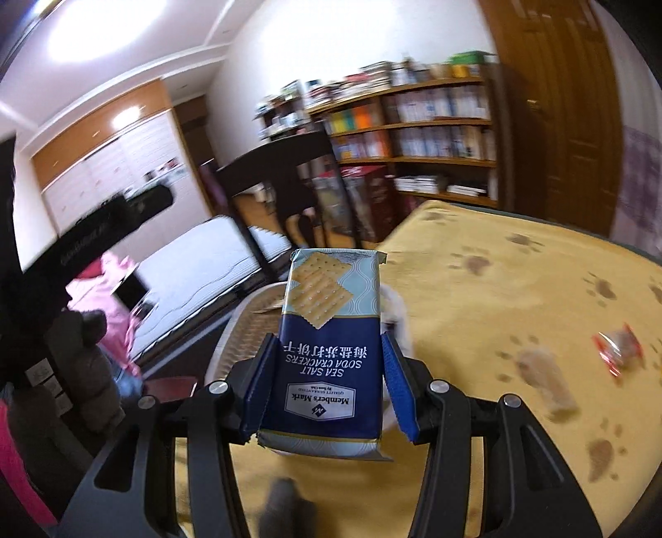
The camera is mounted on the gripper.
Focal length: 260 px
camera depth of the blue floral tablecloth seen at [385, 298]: not visible
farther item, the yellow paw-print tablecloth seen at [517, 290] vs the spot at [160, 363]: the spot at [160, 363]
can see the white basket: 1
